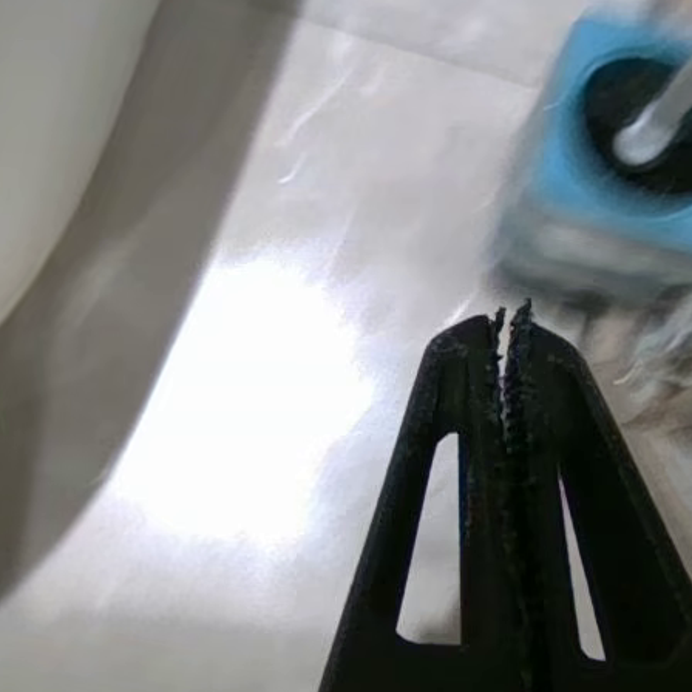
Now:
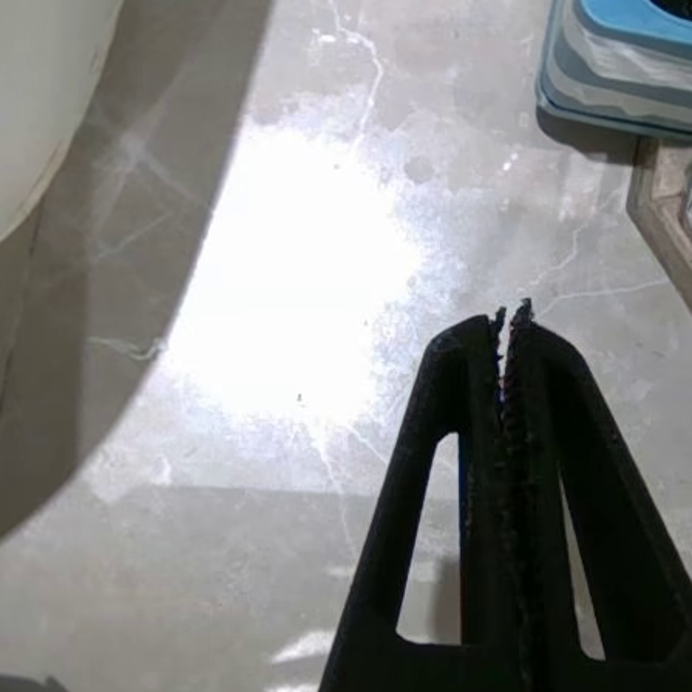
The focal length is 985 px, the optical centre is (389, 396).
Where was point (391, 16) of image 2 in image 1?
[355, 177]
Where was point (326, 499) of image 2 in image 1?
[263, 633]
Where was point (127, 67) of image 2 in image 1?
[101, 205]
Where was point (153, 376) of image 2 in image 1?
[100, 500]
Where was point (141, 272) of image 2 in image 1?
[97, 400]
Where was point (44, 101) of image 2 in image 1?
[18, 232]
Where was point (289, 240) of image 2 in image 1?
[244, 378]
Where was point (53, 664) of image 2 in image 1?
out of view
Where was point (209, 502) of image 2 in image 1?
[145, 631]
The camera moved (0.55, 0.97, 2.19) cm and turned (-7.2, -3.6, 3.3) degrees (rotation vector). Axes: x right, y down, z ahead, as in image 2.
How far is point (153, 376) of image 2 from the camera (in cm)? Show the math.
In image 1: (100, 500)
Lens distortion: small
Corrected for the turn = (100, 500) rotated by (7.2, 3.6, -3.3) degrees = (170, 390)
Disparity in x = 170 - 153 = 17 px
Pixels from centre = 170 - 389 = -219 px
Depth = (focal length * move right - pixels from centre * move ahead) / disparity = (985 * 0.55 - (-219) * 2.19) / 17 = (541.75 - (-479.61)) / 17 = 1021.36 / 17 = 60.1 cm
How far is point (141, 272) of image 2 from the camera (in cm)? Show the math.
In image 1: (97, 400)
Lens distortion: small
Corrected for the turn = (97, 400) rotated by (7.2, 3.6, -3.3) degrees = (159, 292)
Disparity in y = 292 - 272 = 20 px
Pixels from centre = 292 - 396 = -104 px
Depth = (focal length * move down - pixels from centre * move ahead) / disparity = (985 * 0.97 - (-104) * 2.19) / 20 = (955.45 - (-227.76)) / 20 = 1183.21 / 20 = 59.2 cm
